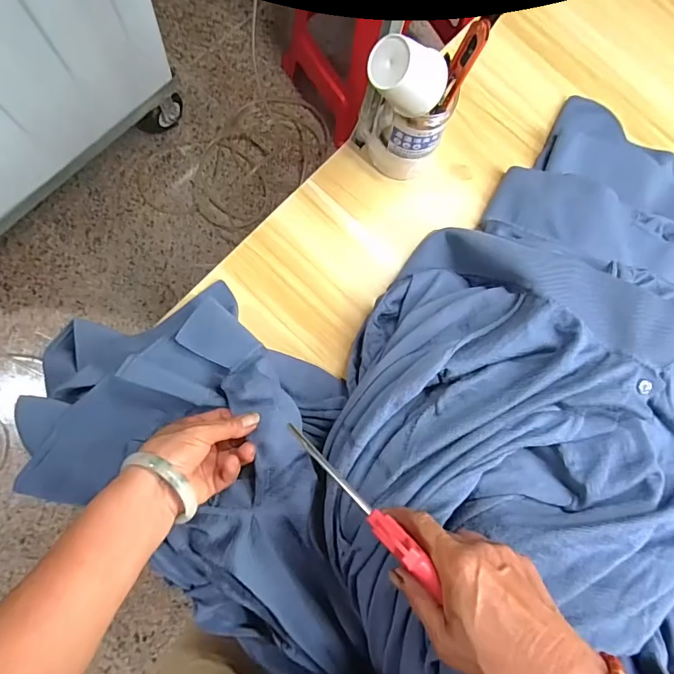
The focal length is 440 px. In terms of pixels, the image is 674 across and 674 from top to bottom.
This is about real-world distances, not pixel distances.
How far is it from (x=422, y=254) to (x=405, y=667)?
396mm

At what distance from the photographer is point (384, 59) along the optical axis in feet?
1.29

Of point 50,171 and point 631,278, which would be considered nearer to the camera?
point 631,278

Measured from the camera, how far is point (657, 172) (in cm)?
55.5

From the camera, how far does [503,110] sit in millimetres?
586

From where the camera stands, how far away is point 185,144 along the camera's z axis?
128.8 cm

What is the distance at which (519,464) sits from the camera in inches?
15.48

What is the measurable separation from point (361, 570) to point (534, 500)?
0.16m

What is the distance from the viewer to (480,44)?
0.40 meters

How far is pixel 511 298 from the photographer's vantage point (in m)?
0.43

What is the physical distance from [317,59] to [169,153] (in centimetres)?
49.7

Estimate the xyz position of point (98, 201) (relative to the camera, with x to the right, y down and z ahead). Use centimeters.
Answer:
(-67.0, -38.0, 123.6)

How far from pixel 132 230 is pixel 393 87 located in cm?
104.8

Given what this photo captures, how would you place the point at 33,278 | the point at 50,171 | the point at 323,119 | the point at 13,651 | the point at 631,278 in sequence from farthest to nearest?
the point at 323,119
the point at 33,278
the point at 50,171
the point at 631,278
the point at 13,651

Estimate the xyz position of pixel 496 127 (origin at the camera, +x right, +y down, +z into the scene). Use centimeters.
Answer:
(20.9, -27.6, 57.8)

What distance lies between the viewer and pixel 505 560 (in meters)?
0.30

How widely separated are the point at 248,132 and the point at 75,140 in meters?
0.47

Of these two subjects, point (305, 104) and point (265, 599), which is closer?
point (265, 599)

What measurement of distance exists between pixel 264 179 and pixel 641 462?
1.18 m

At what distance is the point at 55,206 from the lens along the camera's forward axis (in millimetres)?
1228

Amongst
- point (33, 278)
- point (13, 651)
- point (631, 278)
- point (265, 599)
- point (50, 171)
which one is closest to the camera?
point (13, 651)

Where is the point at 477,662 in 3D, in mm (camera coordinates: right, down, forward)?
(83, 192, 259)

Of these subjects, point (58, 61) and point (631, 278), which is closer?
point (631, 278)
